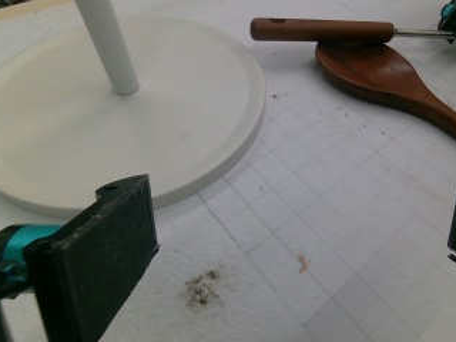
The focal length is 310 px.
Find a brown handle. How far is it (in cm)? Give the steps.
Pixel: (270, 29)
Edges: (251, 28), (393, 33)
Apparent size = sqrt((393 - 251)**2 + (33 - 28)**2) = 142 px
True size ~ 12.5 cm
Distance = focal length * true size / apparent size = 310 * 12.5 / 142 = 27.3 cm
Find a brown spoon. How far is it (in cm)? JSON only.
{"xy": [368, 69], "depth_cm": 26.2}
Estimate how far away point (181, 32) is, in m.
0.281
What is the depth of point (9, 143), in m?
0.195
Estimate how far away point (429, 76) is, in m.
0.278
